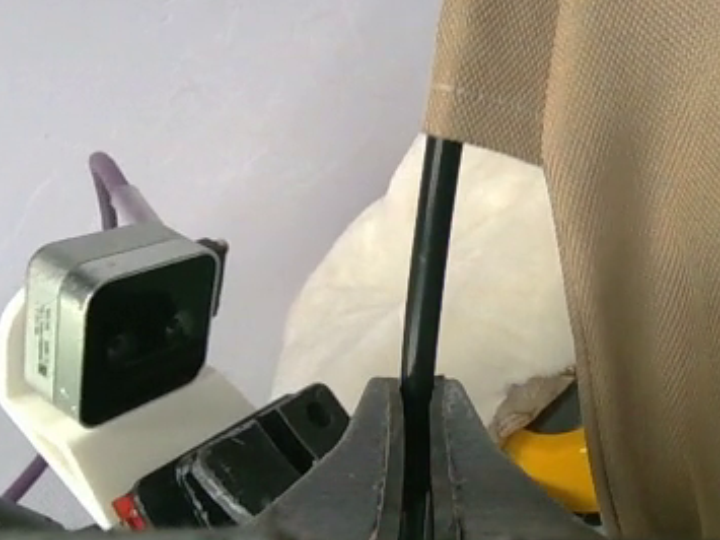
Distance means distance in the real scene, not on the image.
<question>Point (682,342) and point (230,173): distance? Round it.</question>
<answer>64 centimeters</answer>
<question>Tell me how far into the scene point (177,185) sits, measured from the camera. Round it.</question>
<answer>72 centimeters</answer>
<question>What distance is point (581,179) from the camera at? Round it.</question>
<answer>13 centimeters</answer>
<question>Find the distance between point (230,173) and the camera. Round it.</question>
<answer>74 centimeters</answer>
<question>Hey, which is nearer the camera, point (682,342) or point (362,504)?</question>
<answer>point (362,504)</answer>
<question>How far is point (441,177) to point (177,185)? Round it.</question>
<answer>62 centimeters</answer>
